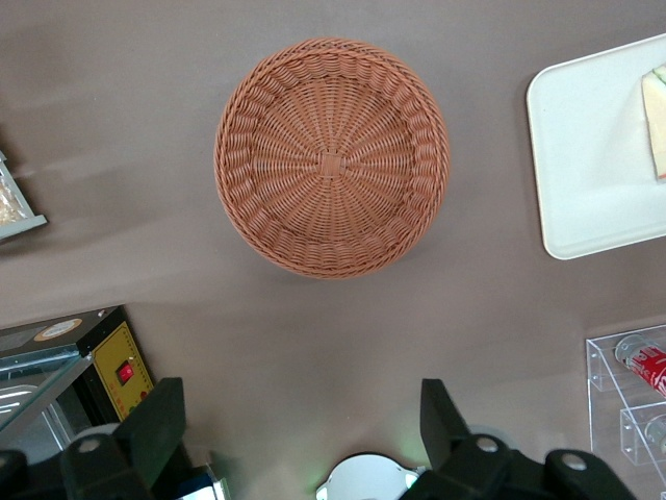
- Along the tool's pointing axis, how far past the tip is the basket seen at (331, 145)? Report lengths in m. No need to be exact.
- 0.40 metres.
